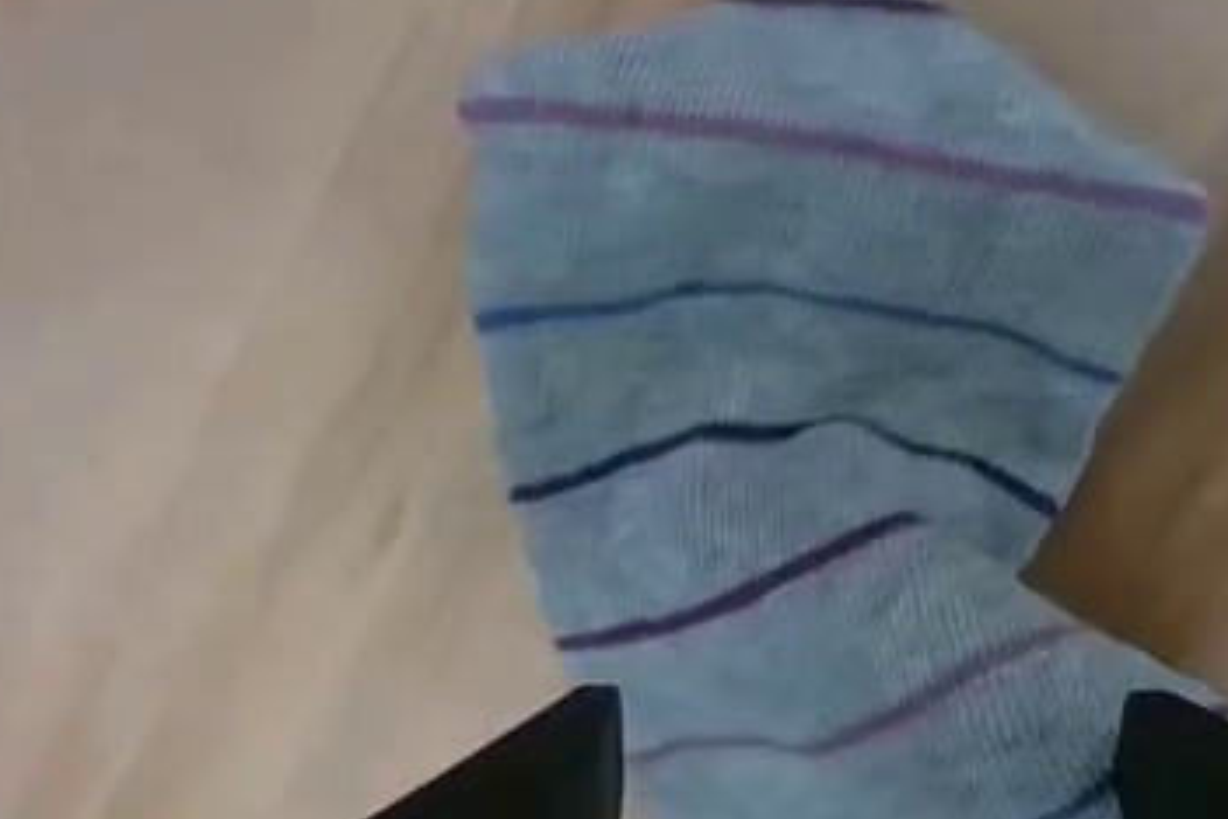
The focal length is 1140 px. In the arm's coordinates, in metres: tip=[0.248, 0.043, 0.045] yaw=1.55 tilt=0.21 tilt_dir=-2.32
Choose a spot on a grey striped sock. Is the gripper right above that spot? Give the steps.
Grey striped sock: pixel (813, 523)
Going straight down, the gripper lands at: (883, 709)
Error right in the image ≈ -0.008 m
Error up in the image ≈ 0.019 m
Image right, in the arm's axes = (cos(yaw), sin(yaw)) = (cos(1.55), sin(1.55)) = (0.021, 1.000)
Image up, in the arm's axes = (-sin(yaw), cos(yaw)) = (-1.000, 0.021)
Move = error right * image right + error up * image up = -0.008 * (0.021, 1.000) + 0.019 * (-1.000, 0.021) = (-0.019, -0.008) m
Goal = tip + move = (0.248, 0.043) + (-0.019, -0.008) = (0.229, 0.035) m
Length of the move = sqrt((-0.019)^2 + (-0.008)^2) = 0.021 m
Lined up (within 0.02 m)? 0.021 >= 0.02, so no
